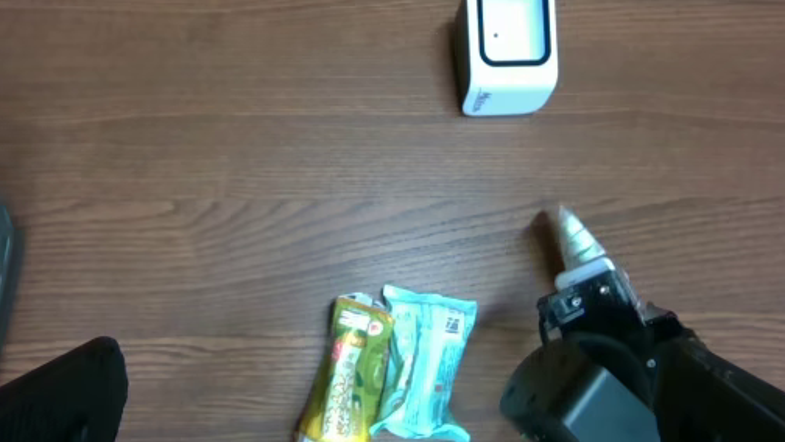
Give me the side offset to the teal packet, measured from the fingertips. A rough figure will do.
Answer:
I'd say 4 cm to the right.
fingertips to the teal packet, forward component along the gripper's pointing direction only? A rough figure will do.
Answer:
About 28 cm along the axis.
